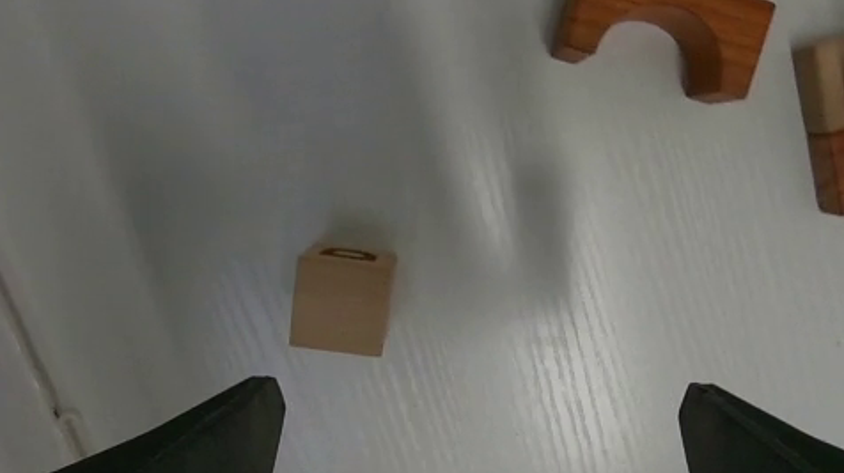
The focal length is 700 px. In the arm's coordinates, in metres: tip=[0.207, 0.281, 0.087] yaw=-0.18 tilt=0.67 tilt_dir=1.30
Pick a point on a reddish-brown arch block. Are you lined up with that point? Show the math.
Reddish-brown arch block: at (717, 23)
Going straight down, the gripper lands at: (456, 308)
Gap right in the image: about 0.079 m
Gap up in the image: about 0.093 m
Image right, in the arm's axes = (cos(yaw), sin(yaw)) = (cos(-0.18), sin(-0.18)) = (0.984, -0.179)
Image up, in the arm's axes = (-sin(yaw), cos(yaw)) = (0.179, 0.984)
Move = gap right * image right + gap up * image up = 0.079 * (0.984, -0.179) + 0.093 * (0.179, 0.984) = (0.094, 0.077) m
Goal = tip + move = (0.207, 0.281) + (0.094, 0.077) = (0.301, 0.358) m
Length of the move = sqrt(0.094^2 + 0.077^2) = 0.122 m
Lined up (within 0.02 m)? 0.122 >= 0.02, so no
